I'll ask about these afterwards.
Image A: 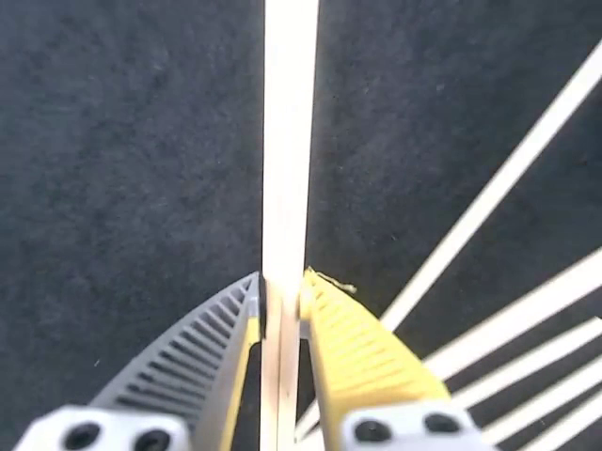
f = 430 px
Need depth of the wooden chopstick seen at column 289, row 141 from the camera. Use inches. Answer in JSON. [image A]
{"result_in": 4.6}

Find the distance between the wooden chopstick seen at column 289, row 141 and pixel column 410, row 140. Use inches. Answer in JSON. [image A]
{"result_in": 1.9}

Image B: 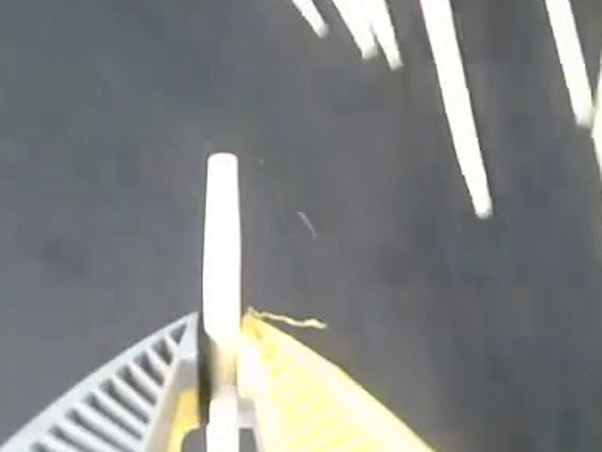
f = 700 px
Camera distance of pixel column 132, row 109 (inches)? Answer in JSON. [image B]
{"result_in": 9.3}

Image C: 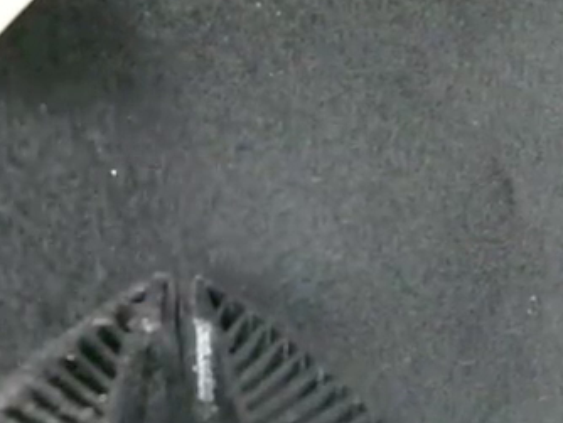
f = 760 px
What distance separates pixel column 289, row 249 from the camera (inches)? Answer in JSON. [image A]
{"result_in": 5.0}

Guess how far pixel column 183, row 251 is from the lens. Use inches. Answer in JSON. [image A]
{"result_in": 6.0}

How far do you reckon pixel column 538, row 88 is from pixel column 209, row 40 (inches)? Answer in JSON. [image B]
{"result_in": 4.0}

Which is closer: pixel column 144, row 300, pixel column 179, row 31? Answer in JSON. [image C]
{"result": "pixel column 144, row 300"}

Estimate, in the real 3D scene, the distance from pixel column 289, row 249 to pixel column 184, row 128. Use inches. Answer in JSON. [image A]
{"result_in": 2.1}

